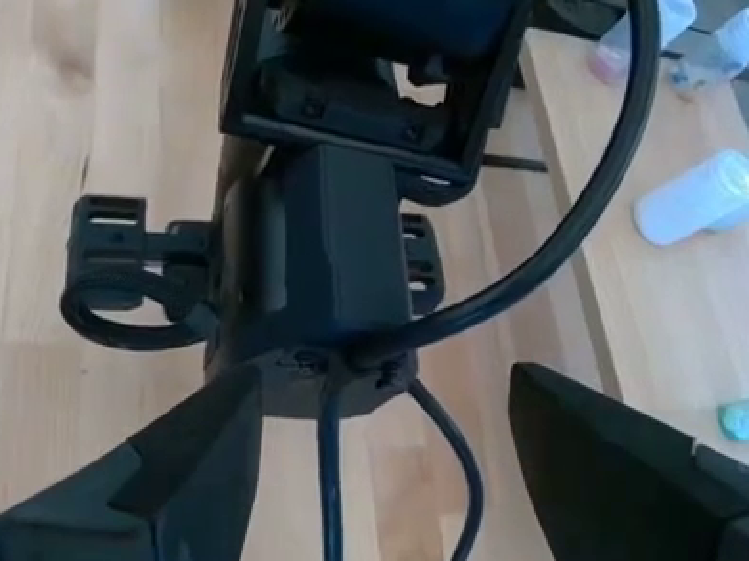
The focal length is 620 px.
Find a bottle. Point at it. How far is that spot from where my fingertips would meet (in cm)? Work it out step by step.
Where the fingertips would meet: at (381, 395), depth ≈ 10.9 cm
Bottle: at (713, 188), depth ≈ 34.7 cm
Forward = object depth - fingertip depth = 34.7 - 10.9 = 23.8 cm
Right of the fingertips ≈ 21.0 cm
Down from the fingertips ≈ -7.5 cm
Straight-line distance = √(forward² + right² + down²) = √(23.8² + 21.0² + (-7.5)²) = 32.6 cm
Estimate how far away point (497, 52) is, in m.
0.175
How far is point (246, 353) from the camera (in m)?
0.164
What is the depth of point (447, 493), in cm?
43.9
